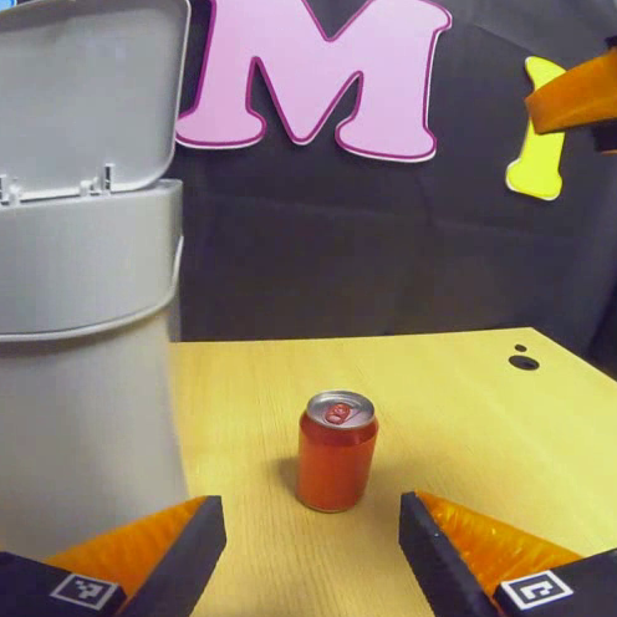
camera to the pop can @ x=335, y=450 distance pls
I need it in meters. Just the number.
0.296
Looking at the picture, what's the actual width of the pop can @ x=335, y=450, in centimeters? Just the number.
5.9
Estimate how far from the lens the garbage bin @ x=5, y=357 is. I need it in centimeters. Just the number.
10.8
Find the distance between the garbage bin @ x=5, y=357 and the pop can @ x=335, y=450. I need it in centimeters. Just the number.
24.6
